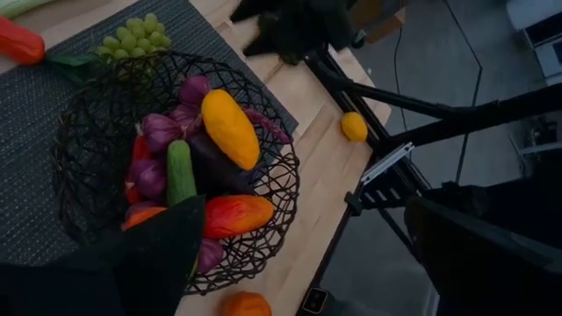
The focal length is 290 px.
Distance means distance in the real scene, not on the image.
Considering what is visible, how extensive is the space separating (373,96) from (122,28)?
514mm

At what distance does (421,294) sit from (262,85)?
237.7 cm

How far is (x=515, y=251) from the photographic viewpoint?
65 mm

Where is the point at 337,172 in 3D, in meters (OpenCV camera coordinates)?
(0.129, 0.028, 0.674)

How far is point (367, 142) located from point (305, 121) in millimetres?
222

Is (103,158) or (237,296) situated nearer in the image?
(103,158)

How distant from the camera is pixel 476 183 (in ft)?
10.846

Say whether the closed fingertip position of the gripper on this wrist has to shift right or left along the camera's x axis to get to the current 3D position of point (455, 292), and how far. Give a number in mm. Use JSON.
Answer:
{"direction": "right", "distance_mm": 40}

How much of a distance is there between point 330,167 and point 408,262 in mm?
1969

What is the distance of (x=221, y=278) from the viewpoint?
360mm

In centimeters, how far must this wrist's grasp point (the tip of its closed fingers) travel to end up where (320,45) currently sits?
21.8

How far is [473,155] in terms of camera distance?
3418mm

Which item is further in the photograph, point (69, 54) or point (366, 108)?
point (366, 108)

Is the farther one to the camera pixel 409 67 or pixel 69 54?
pixel 409 67

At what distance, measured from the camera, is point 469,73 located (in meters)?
3.836

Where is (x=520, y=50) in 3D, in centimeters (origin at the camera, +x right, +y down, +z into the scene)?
(431.6, -200.6, 511.9)

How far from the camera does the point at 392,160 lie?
711mm

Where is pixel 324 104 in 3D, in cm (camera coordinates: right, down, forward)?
(10.1, -13.6, 69.4)

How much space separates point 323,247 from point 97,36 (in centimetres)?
54.8

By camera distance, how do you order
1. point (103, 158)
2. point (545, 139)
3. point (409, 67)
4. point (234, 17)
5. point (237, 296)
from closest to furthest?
point (234, 17) → point (103, 158) → point (237, 296) → point (409, 67) → point (545, 139)

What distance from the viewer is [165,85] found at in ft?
1.349

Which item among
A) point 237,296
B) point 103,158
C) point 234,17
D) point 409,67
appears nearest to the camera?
point 234,17

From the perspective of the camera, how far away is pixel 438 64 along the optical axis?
328.1cm

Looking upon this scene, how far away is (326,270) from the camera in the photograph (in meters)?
0.591

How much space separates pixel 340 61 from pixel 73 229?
0.694 m

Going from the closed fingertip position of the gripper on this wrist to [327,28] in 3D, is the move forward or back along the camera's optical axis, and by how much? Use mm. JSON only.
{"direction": "forward", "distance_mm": 131}

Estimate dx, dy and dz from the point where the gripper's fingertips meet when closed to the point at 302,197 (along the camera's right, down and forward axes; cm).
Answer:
(3.0, 5.8, 48.2)
